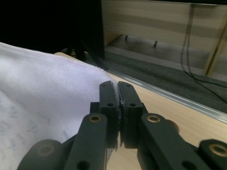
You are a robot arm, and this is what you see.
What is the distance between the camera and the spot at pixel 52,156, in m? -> Estimated at 0.050 meters.
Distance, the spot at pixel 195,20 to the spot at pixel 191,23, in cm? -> Approximately 3.2 centimeters.
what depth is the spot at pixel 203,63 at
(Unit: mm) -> The depth is 1558 millimeters.
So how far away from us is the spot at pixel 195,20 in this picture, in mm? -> 1201 millimeters or so.
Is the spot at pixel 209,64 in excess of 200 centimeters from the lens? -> no
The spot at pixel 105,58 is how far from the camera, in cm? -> Around 185.2 centimeters.
